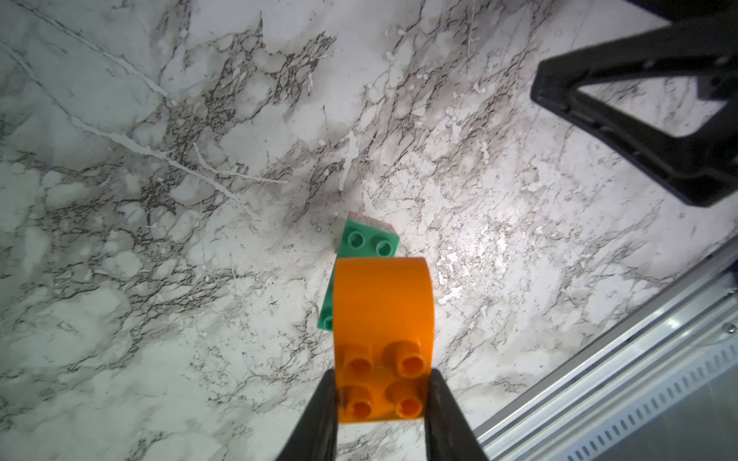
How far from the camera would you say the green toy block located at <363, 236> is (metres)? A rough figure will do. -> 0.16
